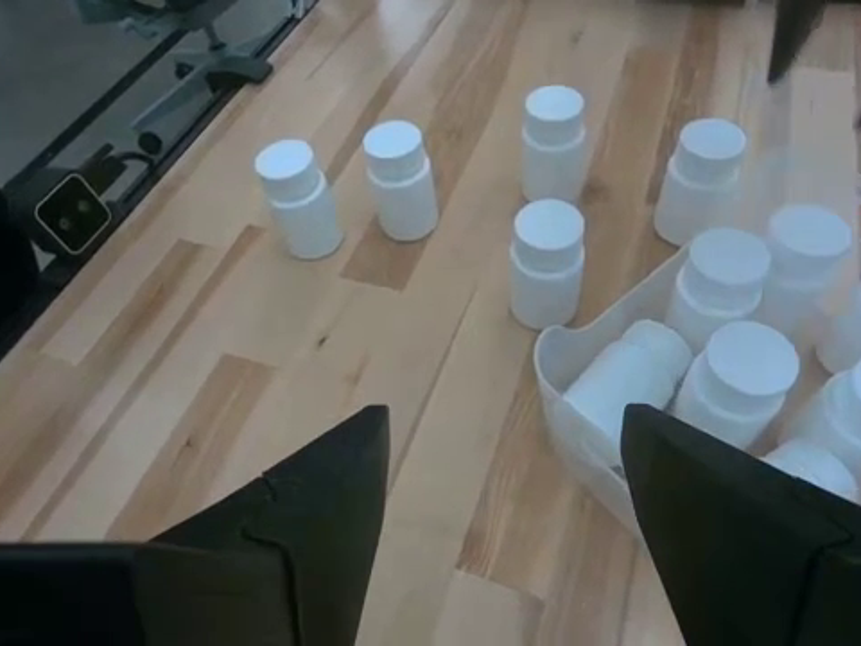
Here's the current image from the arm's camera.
(1) Width across the white cap seen at [555, 104], please. Report lengths in millimetres.
Solution: 33 millimeters
(2) How long does the bottle seen at [400, 176] measure from end to end (millimetres)?
Solution: 76 millimeters
(3) need width of the bottle seen at [400, 176]
Report lengths in millimetres.
Solution: 37 millimeters
(4) Depth of the bottle seen at [400, 176] from the viewer (millimetres)?
Solution: 351 millimeters
(5) distance camera the white cap seen at [555, 104]
Report lengths in millimetres.
Solution: 352 millimeters
